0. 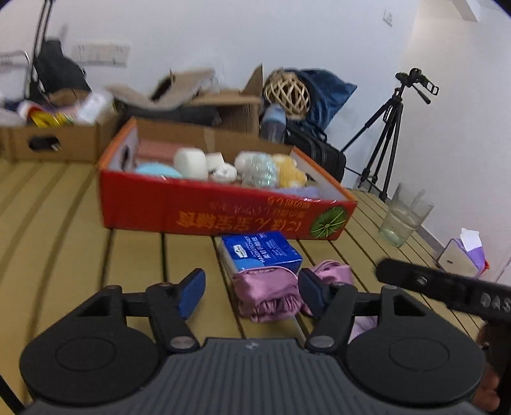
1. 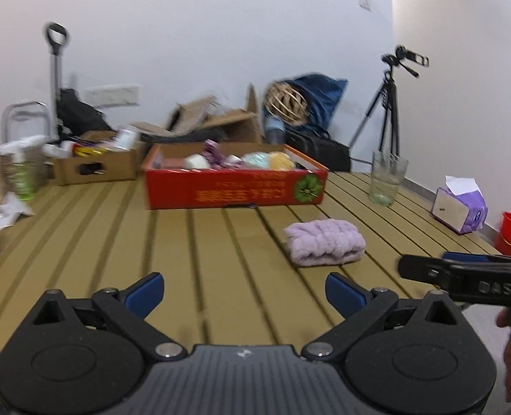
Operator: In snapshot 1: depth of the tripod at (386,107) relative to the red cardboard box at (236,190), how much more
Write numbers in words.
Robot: sixty centimetres
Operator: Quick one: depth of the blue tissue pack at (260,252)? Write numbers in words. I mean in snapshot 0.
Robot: twenty-four centimetres
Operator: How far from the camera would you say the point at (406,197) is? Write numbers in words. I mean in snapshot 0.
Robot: thirty-seven centimetres
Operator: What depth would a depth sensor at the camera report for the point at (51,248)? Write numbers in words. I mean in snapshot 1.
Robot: twenty-eight centimetres
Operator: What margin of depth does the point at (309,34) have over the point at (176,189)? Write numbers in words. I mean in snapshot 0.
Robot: sixty centimetres
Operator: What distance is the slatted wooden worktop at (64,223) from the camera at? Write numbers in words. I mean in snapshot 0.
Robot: twenty-one centimetres
